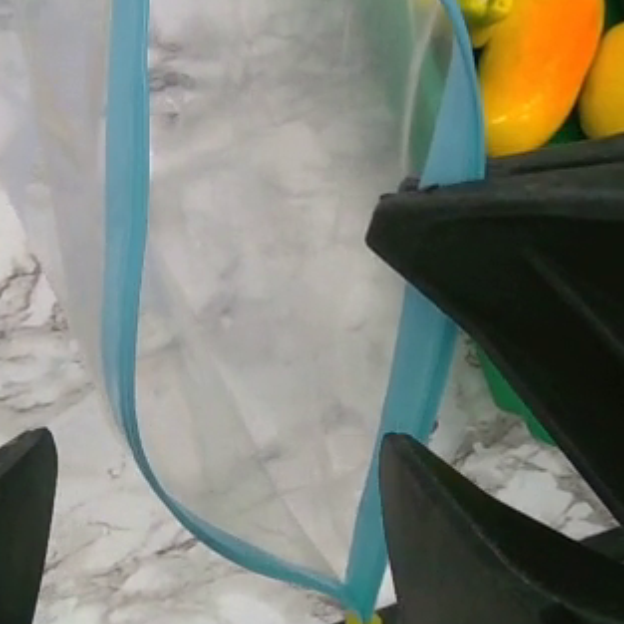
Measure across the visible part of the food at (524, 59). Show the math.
Physical size ≈ 5.5 cm
Edges: (488, 44), (582, 83)
Apparent size = sqrt((582 - 488)^2 + (83 - 44)^2) = 102 px
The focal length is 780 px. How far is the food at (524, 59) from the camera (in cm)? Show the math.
Distance = focal length * physical size / apparent size = 780 * 5.5 / 102 = 42.1 cm
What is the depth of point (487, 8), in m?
0.36
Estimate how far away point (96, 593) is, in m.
0.40
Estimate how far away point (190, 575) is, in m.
0.41
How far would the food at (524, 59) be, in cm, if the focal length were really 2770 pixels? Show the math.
Distance = focal length * physical size / apparent size = 2770 * 5.5 / 102 = 149.4 cm
